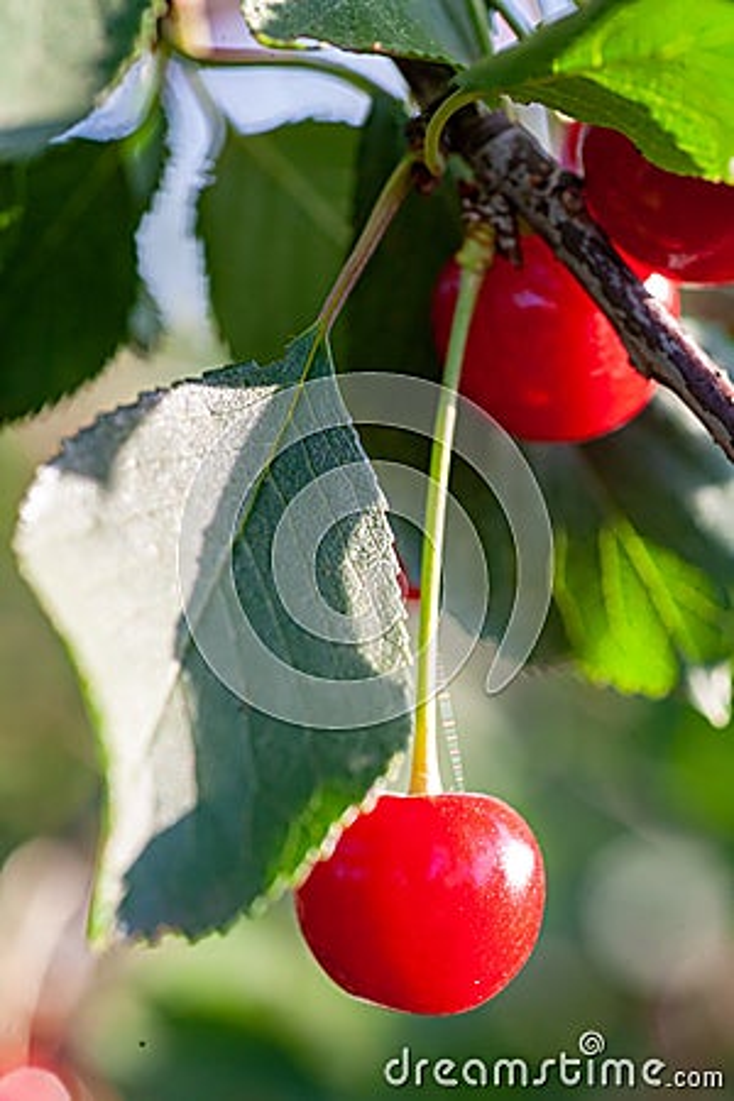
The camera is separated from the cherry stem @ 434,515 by 25 cm.
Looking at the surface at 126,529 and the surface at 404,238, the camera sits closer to the surface at 126,529.
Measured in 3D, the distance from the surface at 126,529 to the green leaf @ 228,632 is 1 cm.
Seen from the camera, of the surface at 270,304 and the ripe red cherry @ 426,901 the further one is the surface at 270,304.
